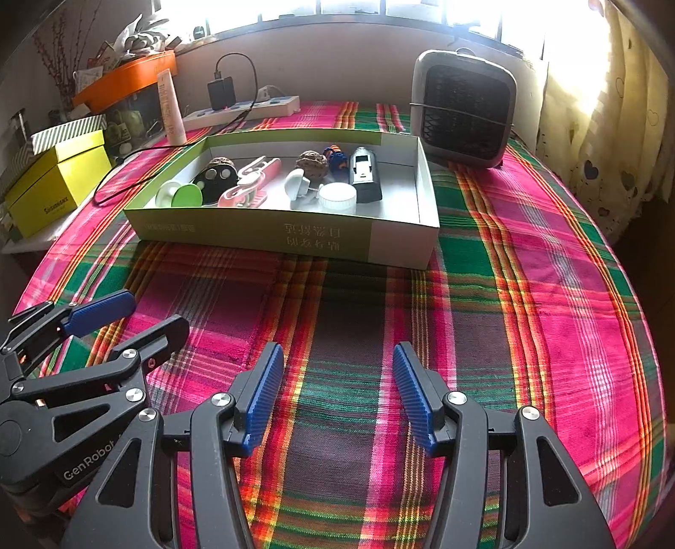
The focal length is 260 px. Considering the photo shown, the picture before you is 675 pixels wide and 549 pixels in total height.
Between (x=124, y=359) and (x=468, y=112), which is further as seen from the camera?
(x=468, y=112)

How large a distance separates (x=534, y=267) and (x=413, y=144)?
159mm

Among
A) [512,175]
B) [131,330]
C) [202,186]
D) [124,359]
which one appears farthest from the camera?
[512,175]

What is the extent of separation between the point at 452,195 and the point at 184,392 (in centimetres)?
25.4

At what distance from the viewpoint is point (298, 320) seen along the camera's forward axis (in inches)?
5.43

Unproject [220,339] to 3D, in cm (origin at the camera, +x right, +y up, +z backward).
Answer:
(-6.4, -3.5, -13.0)

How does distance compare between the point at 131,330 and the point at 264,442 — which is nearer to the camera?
the point at 264,442

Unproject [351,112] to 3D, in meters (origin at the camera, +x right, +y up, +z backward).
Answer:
(0.025, 0.292, -0.405)

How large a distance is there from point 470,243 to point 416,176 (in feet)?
0.295

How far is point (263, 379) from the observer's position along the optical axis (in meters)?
0.086

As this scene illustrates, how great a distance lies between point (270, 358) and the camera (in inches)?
3.94

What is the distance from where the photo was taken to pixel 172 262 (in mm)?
168

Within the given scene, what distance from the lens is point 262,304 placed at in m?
0.144

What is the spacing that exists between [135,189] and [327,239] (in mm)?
303

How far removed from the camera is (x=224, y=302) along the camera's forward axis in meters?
0.145

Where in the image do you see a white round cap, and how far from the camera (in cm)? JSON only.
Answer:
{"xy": [338, 195], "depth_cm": 17.8}

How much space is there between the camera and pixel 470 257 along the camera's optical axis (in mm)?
166

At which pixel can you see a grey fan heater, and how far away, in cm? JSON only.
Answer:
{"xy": [465, 112], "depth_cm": 21.2}

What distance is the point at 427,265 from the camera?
0.528 ft
